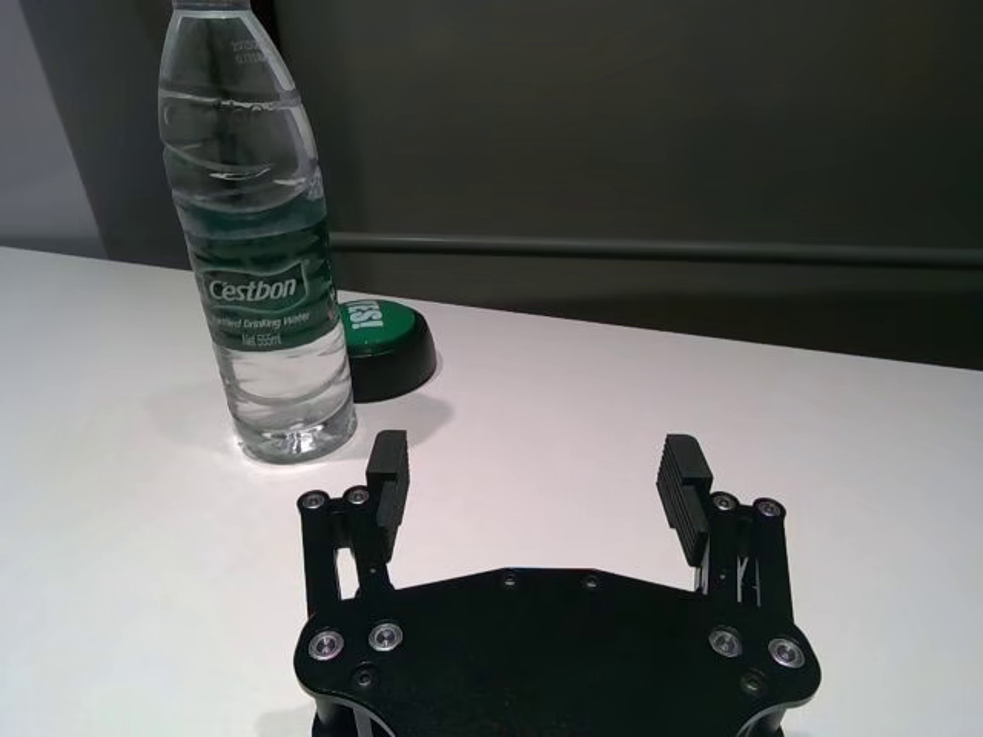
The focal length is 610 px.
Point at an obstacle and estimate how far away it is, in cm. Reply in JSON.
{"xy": [258, 247], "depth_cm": 25.0}
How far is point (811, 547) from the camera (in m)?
0.262
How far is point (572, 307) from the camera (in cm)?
97.6
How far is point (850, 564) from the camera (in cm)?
25.3
